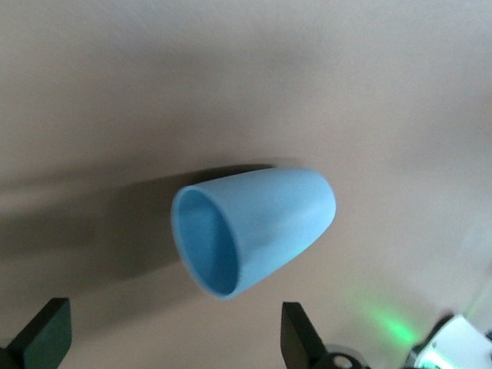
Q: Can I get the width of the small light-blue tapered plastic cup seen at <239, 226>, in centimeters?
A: 6.5 cm
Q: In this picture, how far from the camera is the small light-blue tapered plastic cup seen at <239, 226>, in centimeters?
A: 19.5 cm
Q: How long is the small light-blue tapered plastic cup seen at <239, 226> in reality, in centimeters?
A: 11.5 cm
